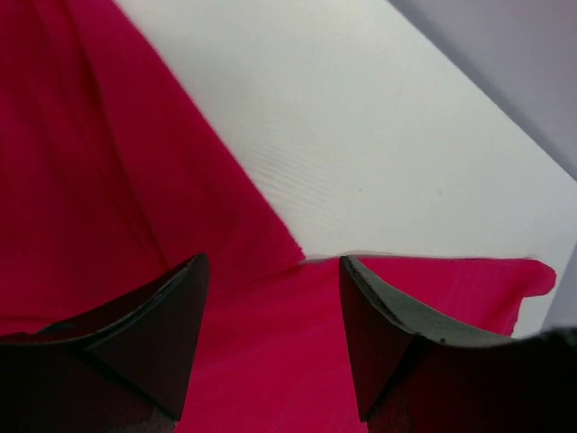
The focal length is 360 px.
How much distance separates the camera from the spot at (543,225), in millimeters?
I'd estimate 470 mm.

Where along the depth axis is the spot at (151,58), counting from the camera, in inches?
Its depth is about 5.7 in.

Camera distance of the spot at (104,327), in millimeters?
The depth is 73 mm.

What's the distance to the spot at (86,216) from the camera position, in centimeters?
Maybe 15.2 cm.

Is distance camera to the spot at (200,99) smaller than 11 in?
yes

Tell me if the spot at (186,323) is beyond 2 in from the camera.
yes

